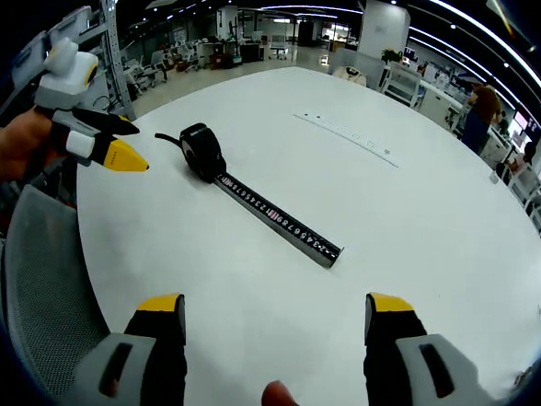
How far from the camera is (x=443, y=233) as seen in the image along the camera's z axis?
24.8 centimetres

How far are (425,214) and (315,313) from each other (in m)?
0.271

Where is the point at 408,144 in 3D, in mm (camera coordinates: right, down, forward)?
(386, -167, 427)

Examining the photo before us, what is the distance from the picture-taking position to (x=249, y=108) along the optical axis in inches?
19.64

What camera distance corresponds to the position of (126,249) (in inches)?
9.02

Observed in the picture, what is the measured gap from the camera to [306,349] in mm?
163

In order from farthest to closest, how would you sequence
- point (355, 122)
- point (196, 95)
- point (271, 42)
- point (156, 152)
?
point (271, 42) → point (196, 95) → point (355, 122) → point (156, 152)

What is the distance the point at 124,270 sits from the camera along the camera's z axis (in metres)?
0.208

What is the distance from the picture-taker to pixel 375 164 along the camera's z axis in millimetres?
355

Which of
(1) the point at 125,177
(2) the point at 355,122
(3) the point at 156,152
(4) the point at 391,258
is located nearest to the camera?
(4) the point at 391,258

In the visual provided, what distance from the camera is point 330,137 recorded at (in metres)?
0.407

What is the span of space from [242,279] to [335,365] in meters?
0.150

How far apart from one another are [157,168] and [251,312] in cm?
31.5

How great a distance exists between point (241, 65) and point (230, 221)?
4.932 m

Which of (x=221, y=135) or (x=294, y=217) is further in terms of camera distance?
(x=221, y=135)

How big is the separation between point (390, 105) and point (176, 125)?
2.617ft

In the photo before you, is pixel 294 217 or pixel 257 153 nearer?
pixel 294 217

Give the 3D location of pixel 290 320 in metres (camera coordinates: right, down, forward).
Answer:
(0.021, 0.129, 0.184)

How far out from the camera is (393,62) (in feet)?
5.749

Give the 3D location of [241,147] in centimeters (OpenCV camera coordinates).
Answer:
(-5.8, -11.0, 37.4)

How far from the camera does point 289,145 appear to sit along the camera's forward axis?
0.382m

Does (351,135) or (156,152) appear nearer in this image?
(156,152)

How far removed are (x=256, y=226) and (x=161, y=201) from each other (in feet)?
0.548
